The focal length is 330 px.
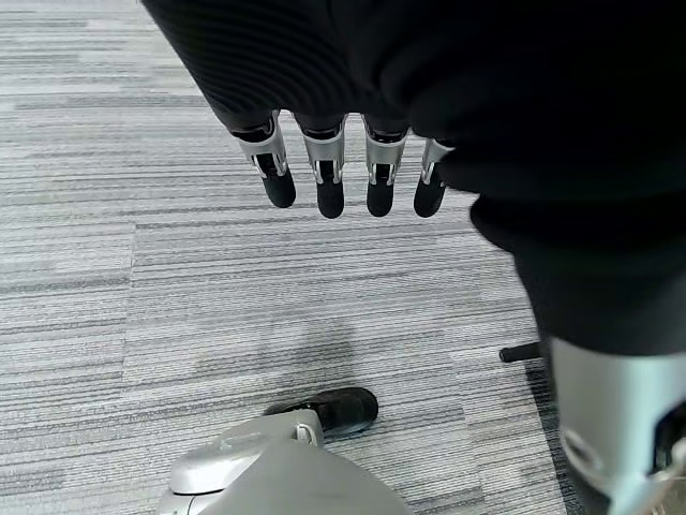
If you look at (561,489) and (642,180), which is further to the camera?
(561,489)

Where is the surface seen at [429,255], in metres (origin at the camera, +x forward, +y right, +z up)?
(0.693, 0.164, 0.043)

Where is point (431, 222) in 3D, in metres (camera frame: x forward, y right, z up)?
(0.717, 0.174, 0.116)

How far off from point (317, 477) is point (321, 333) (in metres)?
0.402

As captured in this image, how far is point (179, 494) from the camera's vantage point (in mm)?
250

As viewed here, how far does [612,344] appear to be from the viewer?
0.208 feet

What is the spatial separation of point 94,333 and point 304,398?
1.208 ft

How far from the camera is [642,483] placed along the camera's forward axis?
0.276 feet

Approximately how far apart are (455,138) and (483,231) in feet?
0.068

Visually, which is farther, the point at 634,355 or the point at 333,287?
the point at 333,287

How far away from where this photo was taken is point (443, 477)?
56.0 centimetres

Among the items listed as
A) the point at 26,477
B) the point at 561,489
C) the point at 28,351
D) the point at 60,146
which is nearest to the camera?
the point at 26,477

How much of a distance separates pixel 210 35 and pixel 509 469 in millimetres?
708

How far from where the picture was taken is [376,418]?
0.575 m

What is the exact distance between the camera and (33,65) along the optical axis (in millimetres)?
730

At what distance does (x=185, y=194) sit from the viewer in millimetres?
670

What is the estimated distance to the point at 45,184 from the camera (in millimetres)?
640

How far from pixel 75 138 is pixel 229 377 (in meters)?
0.586

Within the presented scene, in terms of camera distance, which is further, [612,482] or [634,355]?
[612,482]

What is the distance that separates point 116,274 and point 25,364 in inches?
7.47

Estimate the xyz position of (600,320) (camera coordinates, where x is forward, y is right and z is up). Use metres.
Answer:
(0.062, 0.046, -0.008)

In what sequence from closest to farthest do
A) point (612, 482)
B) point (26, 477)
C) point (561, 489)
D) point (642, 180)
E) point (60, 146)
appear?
point (642, 180) < point (612, 482) < point (26, 477) < point (561, 489) < point (60, 146)

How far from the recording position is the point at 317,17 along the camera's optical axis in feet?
0.208
